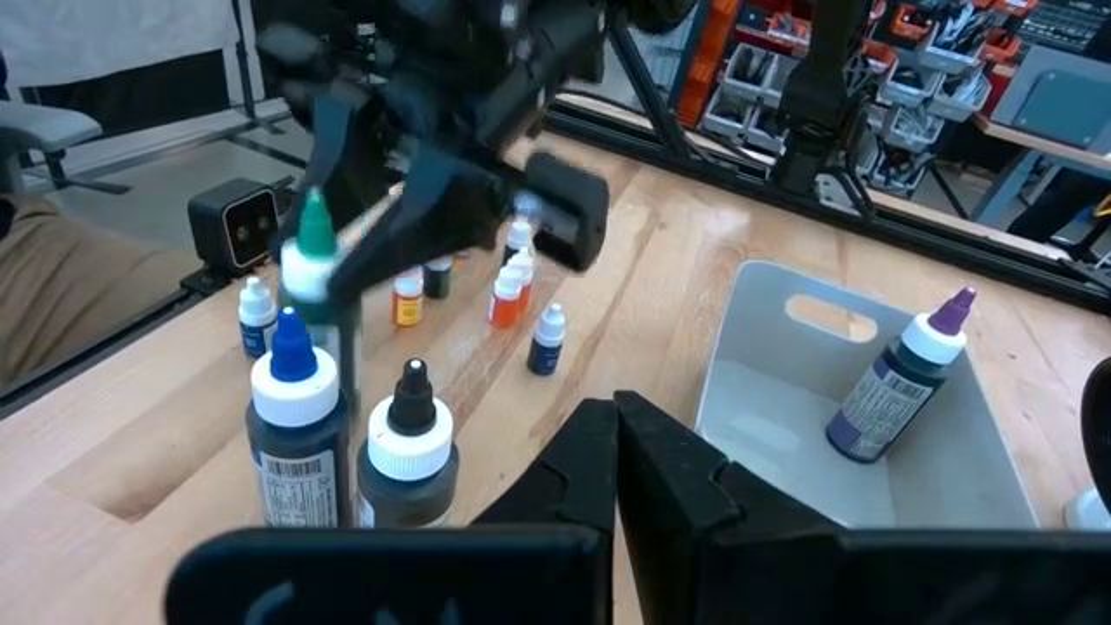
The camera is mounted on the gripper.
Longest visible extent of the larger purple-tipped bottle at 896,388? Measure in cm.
about 11.9 cm
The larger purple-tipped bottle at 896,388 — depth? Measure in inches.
about 12.2 in
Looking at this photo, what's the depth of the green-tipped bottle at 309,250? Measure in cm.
about 22.1 cm
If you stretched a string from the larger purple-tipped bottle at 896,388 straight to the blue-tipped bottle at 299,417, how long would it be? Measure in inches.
about 11.8 in
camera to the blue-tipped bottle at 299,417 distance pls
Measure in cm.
about 18.9 cm
